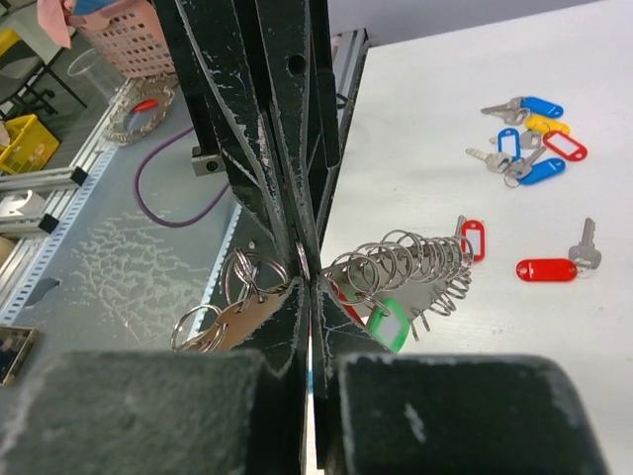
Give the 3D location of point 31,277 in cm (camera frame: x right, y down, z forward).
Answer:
(-46.5, 6.3, 62.3)

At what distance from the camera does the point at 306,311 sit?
105mm

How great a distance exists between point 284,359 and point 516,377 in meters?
0.05

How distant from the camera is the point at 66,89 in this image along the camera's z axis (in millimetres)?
2954

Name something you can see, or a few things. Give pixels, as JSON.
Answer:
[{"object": "green-tagged key", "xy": [388, 328]}]

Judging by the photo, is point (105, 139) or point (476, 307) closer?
point (476, 307)

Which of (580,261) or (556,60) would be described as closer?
(580,261)

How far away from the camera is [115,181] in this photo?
0.69m

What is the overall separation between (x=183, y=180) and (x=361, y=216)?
1.036ft

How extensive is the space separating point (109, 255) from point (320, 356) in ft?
1.95

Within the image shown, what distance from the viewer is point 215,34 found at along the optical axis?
145mm

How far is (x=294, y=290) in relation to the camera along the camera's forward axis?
123 millimetres

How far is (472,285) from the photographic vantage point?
368 millimetres

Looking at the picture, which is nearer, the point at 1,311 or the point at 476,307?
the point at 476,307

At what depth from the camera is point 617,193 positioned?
0.36 m

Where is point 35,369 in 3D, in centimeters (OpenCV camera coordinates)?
(-37.4, 17.4, 50.9)

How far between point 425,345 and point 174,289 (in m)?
0.32

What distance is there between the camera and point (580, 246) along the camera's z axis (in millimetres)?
350
